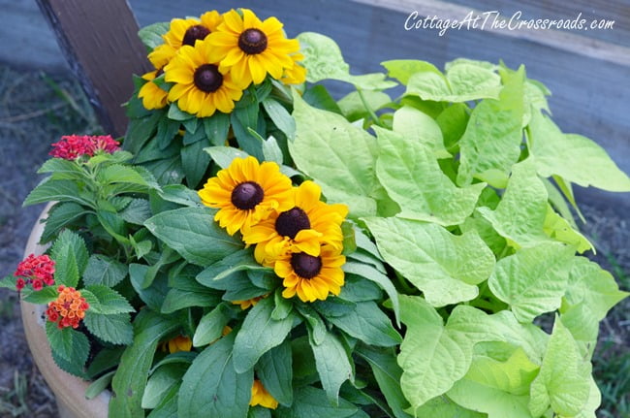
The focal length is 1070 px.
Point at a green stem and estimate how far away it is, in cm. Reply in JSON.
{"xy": [369, 109], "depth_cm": 76.7}
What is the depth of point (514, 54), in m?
0.96
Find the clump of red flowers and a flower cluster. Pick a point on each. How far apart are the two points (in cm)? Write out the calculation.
Clump of red flowers: at (83, 145), depth ≈ 65.1 cm
Flower cluster: at (218, 61), depth ≈ 67.7 cm
Offset across the image ≈ 9.7 cm
Depth offset = 67.7 - 65.1 = 2.6 cm
Straight-line distance = √(offset across the image² + depth offset²) = √(9.7² + 2.6²) = 10.0 cm
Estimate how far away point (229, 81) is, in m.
0.68
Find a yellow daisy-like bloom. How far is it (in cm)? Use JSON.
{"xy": [299, 226], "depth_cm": 60.0}
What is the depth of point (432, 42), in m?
0.97
